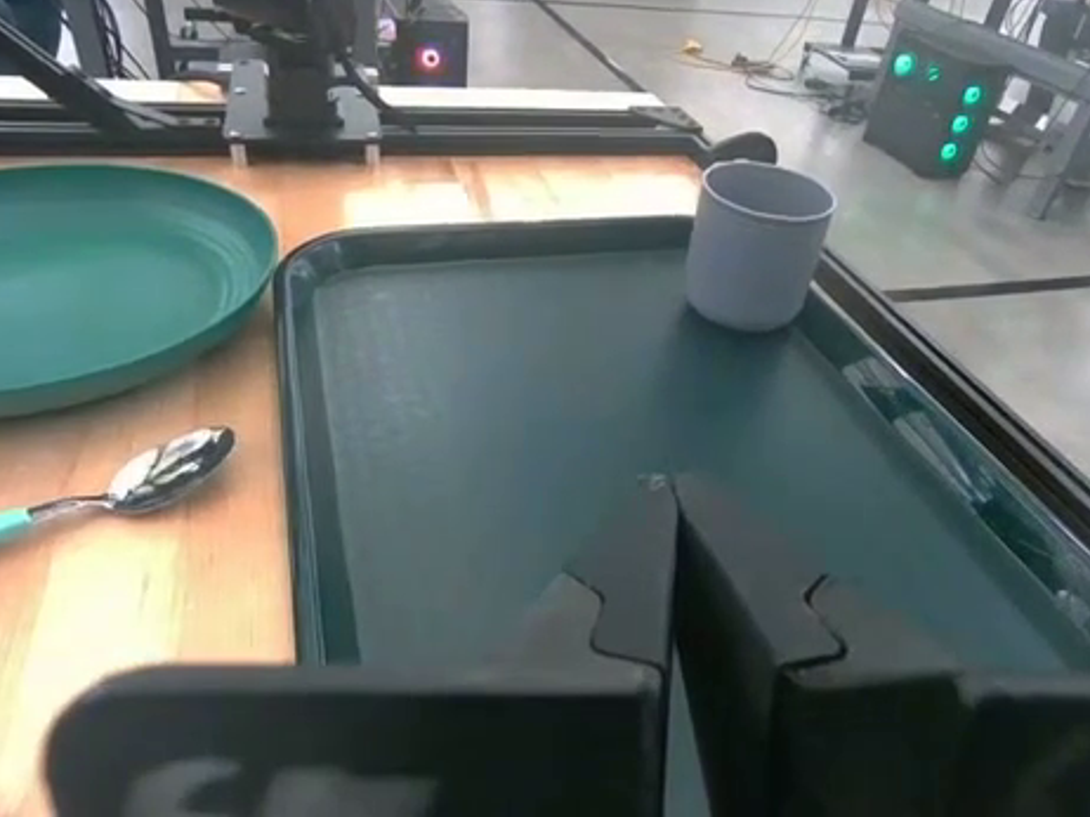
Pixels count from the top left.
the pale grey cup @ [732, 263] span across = 8.4 cm
